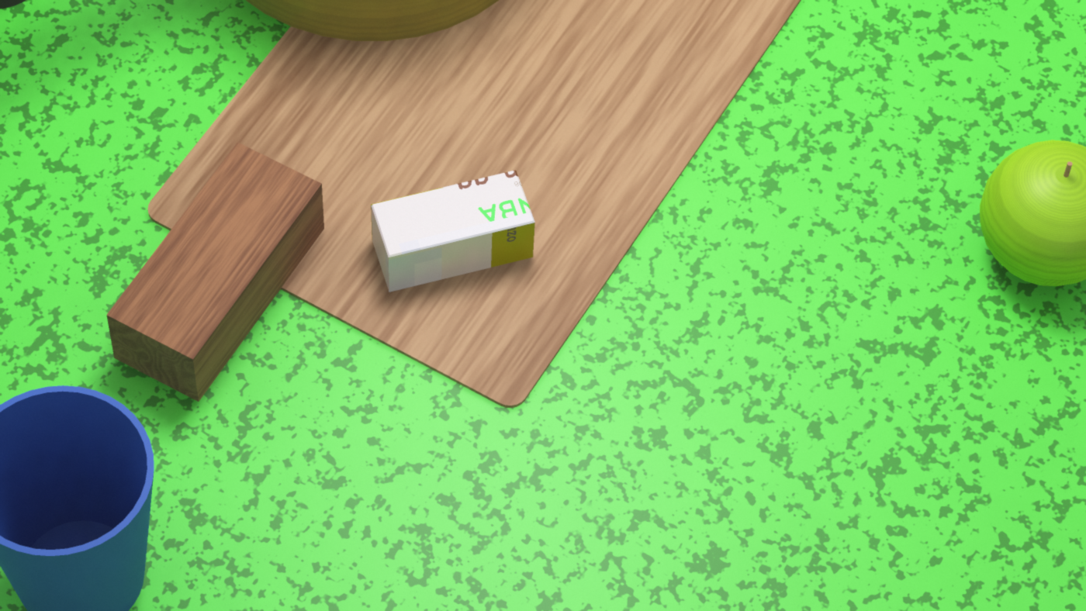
- Is distance camera to the block near (216,271) smaller than 1m? Write 1 for yes and 0 for no.
- 0
- Determine whether the cup near (74,499) is positioned at a distance of less than 3m from the camera. Write 1 for yes and 0 for no.
- 1
- Distance, the cup near (74,499) to the block near (216,271)?
- I'd say 0.13m.
- Please report the distance between the lens and the box near (452,230).
- About 1.46m.
- What distance separates the point at (70,488) from the camera?
- Maybe 1.38m.
- camera to the point at (63,265) distance pls
- The depth is 1.48m.
